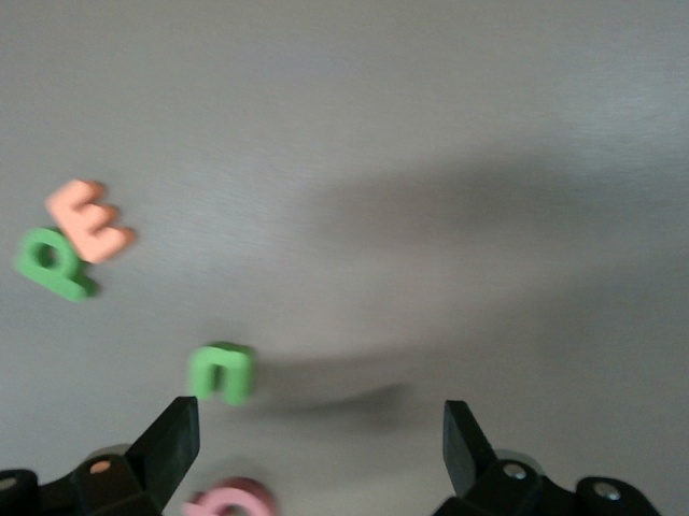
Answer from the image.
[request] If we cropped this photo down to only its left half, would the pink letter at (231, 500) still be in it?
[reply] Yes
[request] Suppose the image is mirrored so that its left and right trade places. Is the pink letter at (231, 500) then on the left or right side?
[reply] Right
[request] Which way should the camera pan to bring the green letter at (221, 371) to the centre of the view, right or left?
[reply] Left
